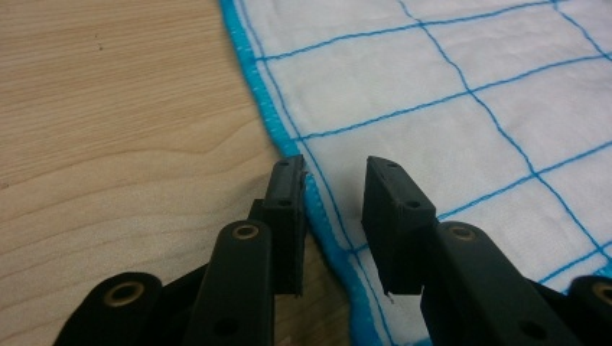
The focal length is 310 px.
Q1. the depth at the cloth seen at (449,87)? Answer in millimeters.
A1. 149

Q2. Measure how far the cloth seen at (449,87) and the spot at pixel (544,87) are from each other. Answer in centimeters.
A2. 5.2

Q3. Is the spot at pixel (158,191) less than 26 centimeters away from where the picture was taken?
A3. Yes.

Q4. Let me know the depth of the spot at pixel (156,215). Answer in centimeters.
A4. 10.6

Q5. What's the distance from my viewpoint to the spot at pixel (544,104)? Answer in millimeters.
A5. 150

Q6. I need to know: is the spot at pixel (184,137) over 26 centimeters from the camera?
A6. No.

